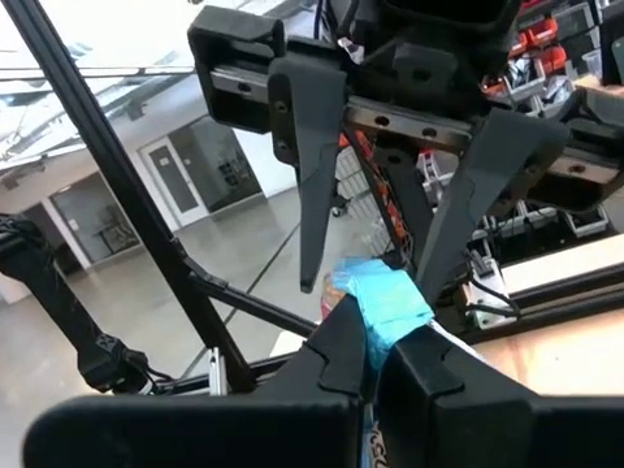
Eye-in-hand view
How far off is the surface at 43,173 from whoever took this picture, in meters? 4.781 m, roughly.
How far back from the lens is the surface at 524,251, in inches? Around 80.9 in.
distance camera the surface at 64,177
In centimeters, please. Roughly 483.8 cm.
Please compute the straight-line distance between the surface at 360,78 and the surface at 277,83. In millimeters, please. 36 mm or so.
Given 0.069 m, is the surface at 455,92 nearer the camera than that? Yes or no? No
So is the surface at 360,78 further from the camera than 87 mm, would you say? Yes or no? Yes
